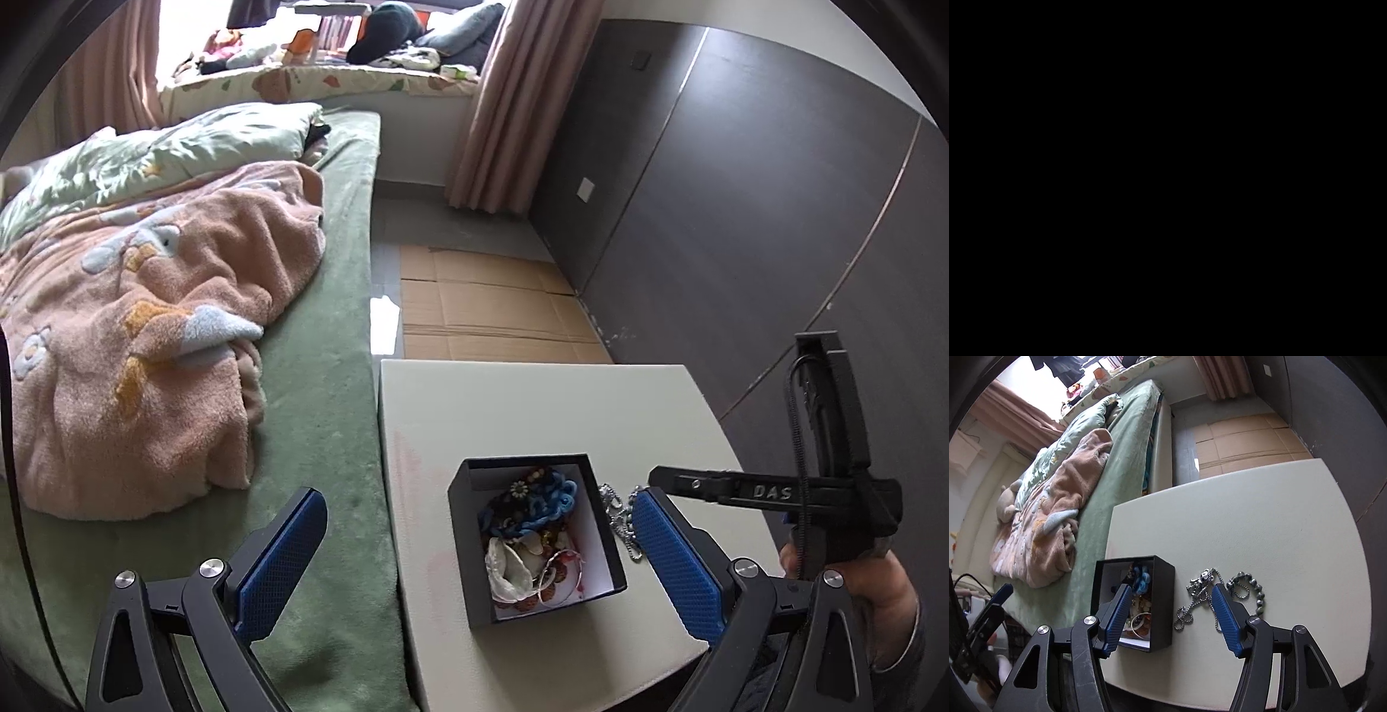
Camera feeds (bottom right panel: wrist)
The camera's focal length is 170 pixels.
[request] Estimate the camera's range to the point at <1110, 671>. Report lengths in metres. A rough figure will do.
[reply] 0.22 metres
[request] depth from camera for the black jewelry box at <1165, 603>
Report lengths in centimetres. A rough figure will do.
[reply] 20 centimetres
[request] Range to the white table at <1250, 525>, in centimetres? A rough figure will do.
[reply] 21 centimetres
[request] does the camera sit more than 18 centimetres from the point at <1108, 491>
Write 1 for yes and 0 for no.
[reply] 1
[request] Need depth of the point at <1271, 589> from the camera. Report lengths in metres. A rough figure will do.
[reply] 0.18 metres
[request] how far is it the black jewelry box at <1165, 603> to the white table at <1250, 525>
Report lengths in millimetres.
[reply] 153 millimetres
